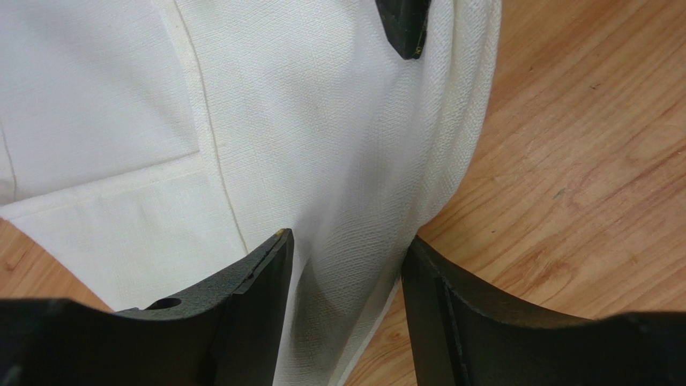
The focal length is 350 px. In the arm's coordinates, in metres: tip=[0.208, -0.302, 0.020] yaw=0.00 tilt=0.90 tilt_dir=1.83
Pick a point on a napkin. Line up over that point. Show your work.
Napkin: pixel (322, 145)
Going straight down, the gripper lands at: (346, 240)
Offset right in the image: about -0.015 m
Offset up in the image: about 0.042 m
Image right, in the arm's axes = (cos(yaw), sin(yaw)) = (cos(0.00), sin(0.00)) = (1.000, 0.000)
Image up, in the arm's axes = (-sin(yaw), cos(yaw)) = (0.000, 1.000)
Move = offset right * image right + offset up * image up = -0.015 * (1.000, 0.000) + 0.042 * (0.000, 1.000) = (-0.015, 0.042) m
Goal = tip + move = (0.208, -0.302) + (-0.015, 0.042) = (0.193, -0.260) m
Distance to move = sqrt((-0.015)^2 + 0.042^2) = 0.045 m
Lined up to begin with (within 0.02 m)? 0.045 >= 0.02, so no
